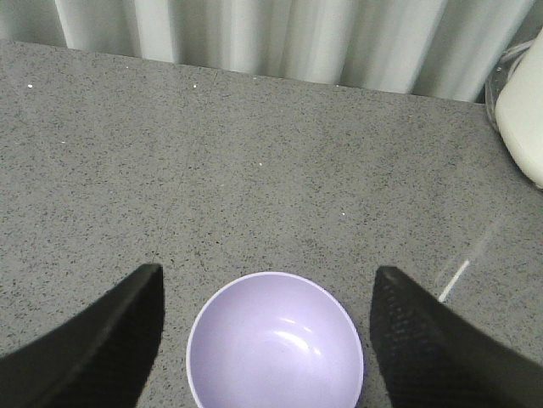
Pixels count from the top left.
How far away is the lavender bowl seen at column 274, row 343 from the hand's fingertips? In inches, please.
Roughly 10.4 in.
